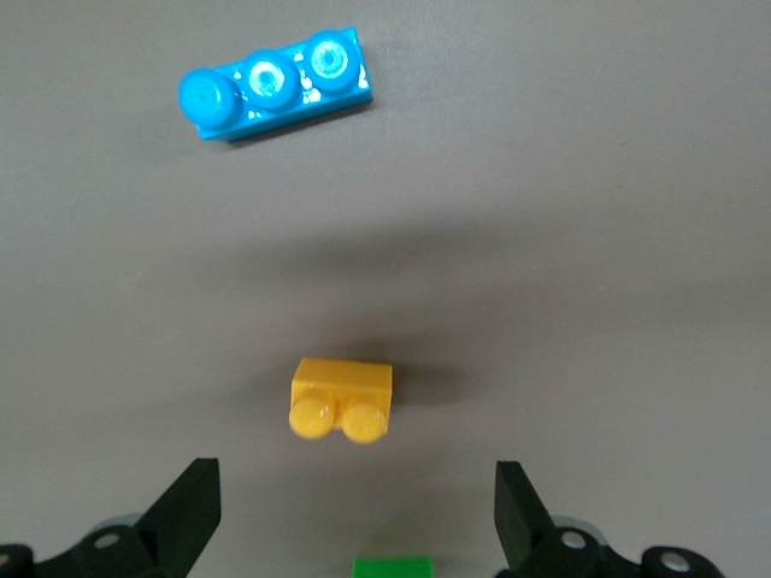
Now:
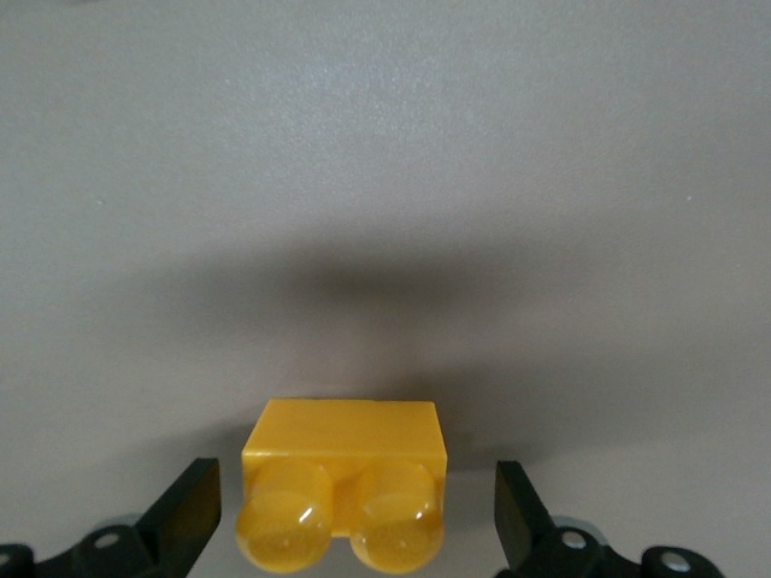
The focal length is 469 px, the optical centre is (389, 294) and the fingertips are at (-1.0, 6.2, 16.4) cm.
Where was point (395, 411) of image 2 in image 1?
[369, 368]
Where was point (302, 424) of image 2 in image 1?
[320, 371]
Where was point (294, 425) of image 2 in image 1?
[316, 370]
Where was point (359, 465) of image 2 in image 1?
[348, 392]
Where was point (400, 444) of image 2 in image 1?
[369, 384]
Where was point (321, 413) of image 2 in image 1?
[330, 366]
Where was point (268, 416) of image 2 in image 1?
[303, 365]
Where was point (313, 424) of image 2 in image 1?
[326, 371]
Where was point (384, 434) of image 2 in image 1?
[362, 379]
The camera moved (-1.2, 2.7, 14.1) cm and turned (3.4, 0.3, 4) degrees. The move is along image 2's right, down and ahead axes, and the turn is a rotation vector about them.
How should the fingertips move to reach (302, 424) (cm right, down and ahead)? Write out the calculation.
Same point in image 1: (320, 371)
Lens distortion: small, but the parallax is too slight for a reliable depth
Estimated depth ≈ 15.8 cm
Right of the camera = (x - centre x) · depth / focal length = (302 - 389) · 15.8 / 469 = -2.9 cm
Down from the camera = (y - centre y) · depth / focal length = (424 - 294) · 15.8 / 469 = 4.4 cm
Offset = (right, down, depth) - fingertips = (-2.9, 4.4, 15.8) - (-1.0, 6.2, 16.4) = (-1.9, -1.8, -0.6) cm
If I closed now, would that point be between the fingertips? no
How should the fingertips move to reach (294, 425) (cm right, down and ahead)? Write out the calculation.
Same point in image 1: (316, 370)
Lens distortion: small, but the parallax is too slight for a reliable depth
Estimated depth ≈ 15.7 cm
Right of the camera = (x - centre x) · depth / focal length = (294 - 389) · 15.7 / 469 = -3.2 cm
Down from the camera = (y - centre y) · depth / focal length = (425 - 294) · 15.7 / 469 = 4.4 cm
Offset = (right, down, depth) - fingertips = (-3.2, 4.4, 15.7) - (-1.0, 6.2, 16.4) = (-2.2, -1.8, -0.7) cm
If I closed now, would that point be between the fingertips? no
